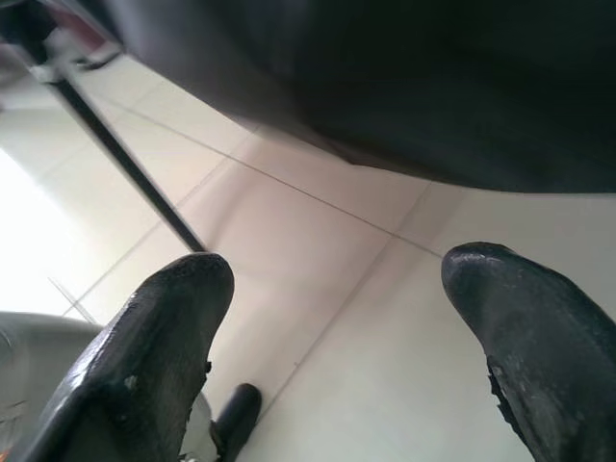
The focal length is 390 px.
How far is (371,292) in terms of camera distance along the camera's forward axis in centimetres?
86.2

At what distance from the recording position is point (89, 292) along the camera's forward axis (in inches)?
38.51

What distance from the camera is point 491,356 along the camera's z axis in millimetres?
86

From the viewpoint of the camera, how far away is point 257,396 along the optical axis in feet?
2.484

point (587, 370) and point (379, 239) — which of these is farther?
point (379, 239)

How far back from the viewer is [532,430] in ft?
0.234

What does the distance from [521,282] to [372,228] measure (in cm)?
90.1

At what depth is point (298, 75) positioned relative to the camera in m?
0.167

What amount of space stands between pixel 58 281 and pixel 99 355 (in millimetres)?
1145

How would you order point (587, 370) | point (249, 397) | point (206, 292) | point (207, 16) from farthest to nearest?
point (249, 397) > point (207, 16) > point (206, 292) > point (587, 370)

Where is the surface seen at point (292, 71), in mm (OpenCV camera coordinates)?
(-6, -66, 168)

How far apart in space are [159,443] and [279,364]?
77.0cm

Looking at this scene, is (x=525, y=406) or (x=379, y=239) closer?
(x=525, y=406)

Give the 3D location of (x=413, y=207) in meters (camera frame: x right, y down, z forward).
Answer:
(0.260, -0.043, 0.945)

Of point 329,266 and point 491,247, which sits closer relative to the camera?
point 491,247

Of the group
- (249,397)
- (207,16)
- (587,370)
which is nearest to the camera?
(587,370)

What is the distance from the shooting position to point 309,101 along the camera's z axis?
0.173 metres

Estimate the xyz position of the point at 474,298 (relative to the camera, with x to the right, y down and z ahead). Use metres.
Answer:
(0.039, 0.017, 0.090)

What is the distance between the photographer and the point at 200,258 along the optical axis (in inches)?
3.77

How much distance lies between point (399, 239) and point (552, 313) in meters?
0.880

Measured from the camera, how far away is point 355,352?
78.7 cm

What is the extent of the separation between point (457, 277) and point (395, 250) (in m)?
0.843

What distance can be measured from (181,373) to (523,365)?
0.211ft
